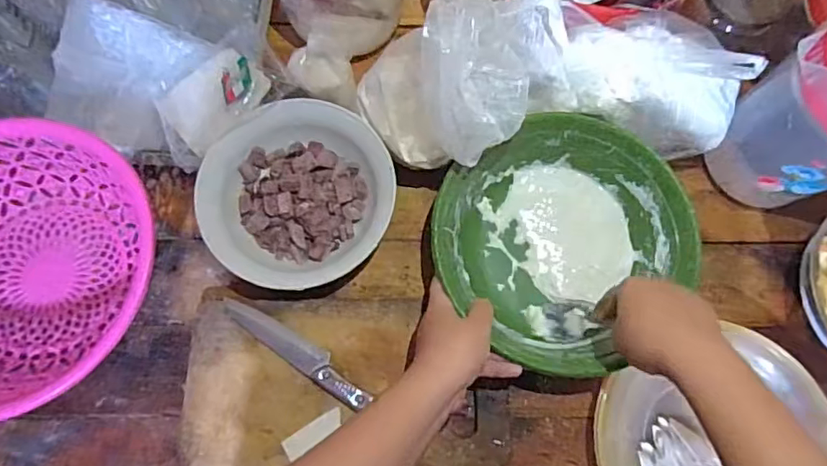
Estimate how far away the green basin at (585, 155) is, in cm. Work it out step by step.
Edge pixels: (434, 198), (618, 368)
True span ≈ 24.6 cm
Apparent span = √((618 − 434)² + (368 − 198)²) = 251 px
Focal length ≈ 570 px
Depth = focal length × true span ÷ apparent span = 570 × 24.6 ÷ 251 = 55.9 cm
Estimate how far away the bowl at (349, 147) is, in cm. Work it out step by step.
Edge pixels: (194, 194), (396, 194)
True span ≈ 20.2 cm
Apparent span = 396 − 194 = 202 px
Depth = focal length × true span ÷ apparent span = 570 × 20.2 ÷ 202 = 57.0 cm
